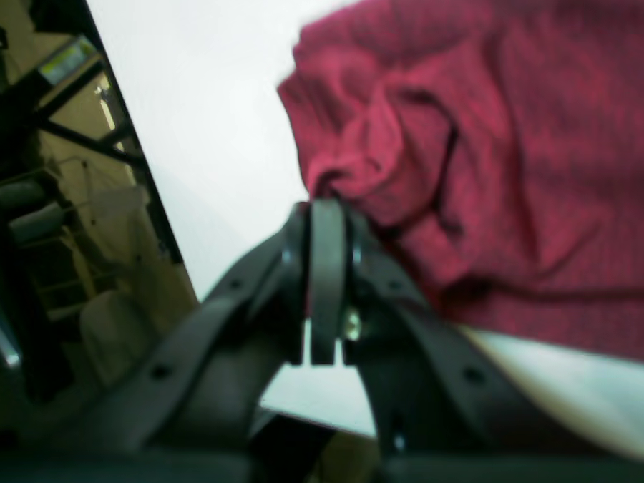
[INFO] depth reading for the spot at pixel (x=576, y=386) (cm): 15
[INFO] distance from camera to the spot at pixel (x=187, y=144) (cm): 26
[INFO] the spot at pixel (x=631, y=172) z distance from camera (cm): 11
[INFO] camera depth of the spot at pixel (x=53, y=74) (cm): 47
